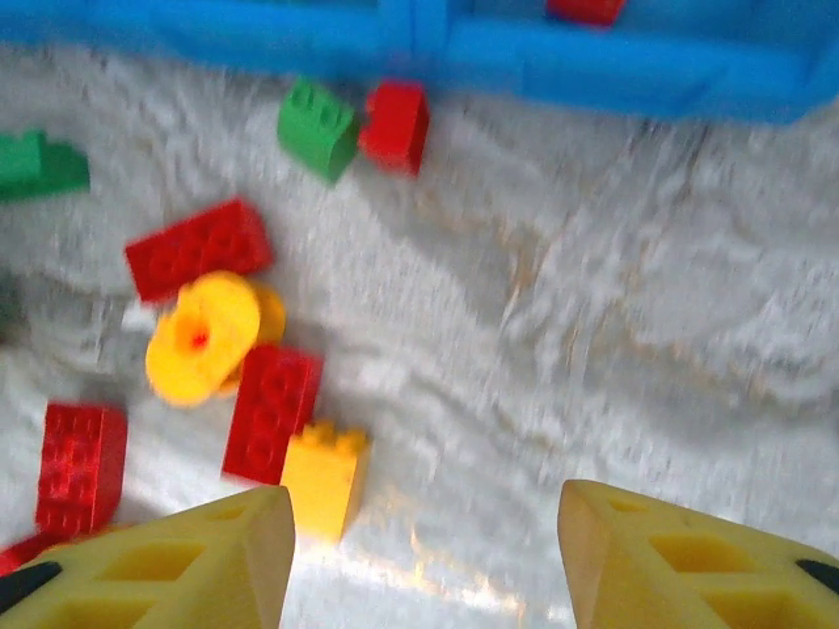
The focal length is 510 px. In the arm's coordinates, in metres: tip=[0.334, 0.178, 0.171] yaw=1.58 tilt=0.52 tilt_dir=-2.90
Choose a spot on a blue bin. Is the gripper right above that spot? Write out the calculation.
Blue bin: at (741, 59)
Where the gripper would land: (468, 409)
Offset right in the picture ≈ 0.104 m
Offset up in the picture ≈ 0.129 m
Picture right, in the arm's axes = (cos(yaw), sin(yaw)) = (cos(1.58), sin(1.58)) = (-0.009, 1.000)
Picture up, in the arm's axes = (-sin(yaw), cos(yaw)) = (-1.000, -0.009)
Move = offset right × picture right + offset up × picture up = 0.104 × (-0.009, 1.000) + 0.129 × (-1.000, -0.009) = (-0.130, 0.103) m
New position = tip + move = (0.334, 0.178) + (-0.130, 0.103) = (0.204, 0.281) m
Distance to move = √((-0.130)² + 0.103²) = 0.166 m
Lined up (within 0.02 m)? 0.166 ≥ 0.02, so no
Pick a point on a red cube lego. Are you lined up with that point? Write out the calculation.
Red cube lego: at (83, 455)
Where the gripper would land: (468, 409)
Offset right in the picture ≈ -0.186 m
Offset up in the picture ≈ -0.019 m
Picture right, in the arm's axes = (cos(yaw), sin(yaw)) = (cos(1.58), sin(1.58)) = (-0.009, 1.000)
Picture up, in the arm's axes = (-sin(yaw), cos(yaw)) = (-1.000, -0.009)
Move = offset right × picture right + offset up × picture up = -0.186 × (-0.009, 1.000) + (-0.019) × (-1.000, -0.009) = (0.021, -0.186) m
New position = tip + move = (0.334, 0.178) + (0.021, -0.186) = (0.355, -0.008) m
Distance to move = √(0.021² + (-0.186)²) = 0.187 m
Lined up (within 0.02 m)? 0.187 ≥ 0.02, so no
